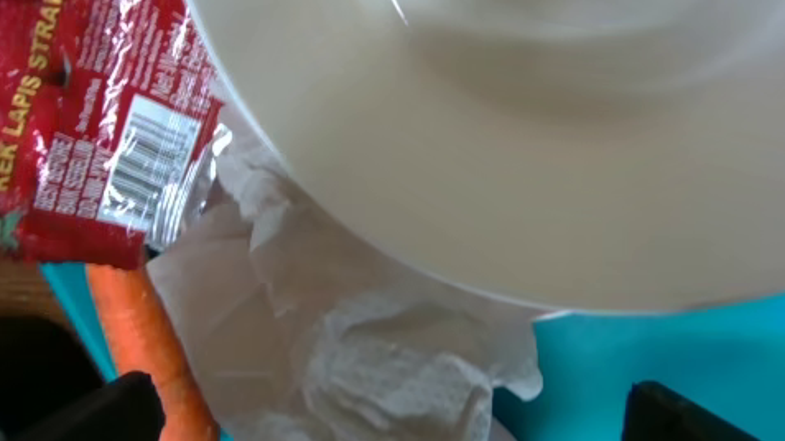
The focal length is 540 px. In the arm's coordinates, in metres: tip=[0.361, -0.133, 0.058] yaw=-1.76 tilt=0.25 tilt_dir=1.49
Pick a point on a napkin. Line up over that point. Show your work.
Napkin: at (353, 357)
Spot straight below the gripper: (389, 395)
Offset right in the picture ≈ -0.007 m
Offset up in the picture ≈ 0.007 m
Picture right, in the arm's axes = (cos(yaw), sin(yaw)) = (cos(-1.76), sin(-1.76)) = (-0.188, -0.982)
Picture up, in the arm's axes = (-sin(yaw), cos(yaw)) = (0.982, -0.188)
Move = offset right × picture right + offset up × picture up = -0.007 × (-0.188, -0.982) + 0.007 × (0.982, -0.188) = (0.008, 0.006) m
New position = tip + move = (0.361, -0.133) + (0.008, 0.006) = (0.369, -0.127) m
Distance to move = √(0.008² + 0.006²) = 0.010 m
Lined up already (within 0.02 m)? 0.010 < 0.02, so yes
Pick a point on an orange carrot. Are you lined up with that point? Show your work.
Orange carrot: at (130, 310)
Spot straight below the gripper: (389, 395)
Offset right in the picture ≈ -0.095 m
Offset up in the picture ≈ -0.030 m, ignoring height (the point only appears above the landing spot because of the viewpoint)
Picture right, in the arm's axes = (cos(yaw), sin(yaw)) = (cos(-1.76), sin(-1.76)) = (-0.188, -0.982)
Picture up, in the arm's axes = (-sin(yaw), cos(yaw)) = (0.982, -0.188)
Move = offset right × picture right + offset up × picture up = -0.095 × (-0.188, -0.982) + (-0.030) × (0.982, -0.188) = (-0.012, 0.099) m
New position = tip + move = (0.361, -0.133) + (-0.012, 0.099) = (0.349, -0.034) m
Distance to move = √((-0.012)² + 0.099²) = 0.100 m
Lined up (within 0.02 m)? 0.100 ≥ 0.02, so no
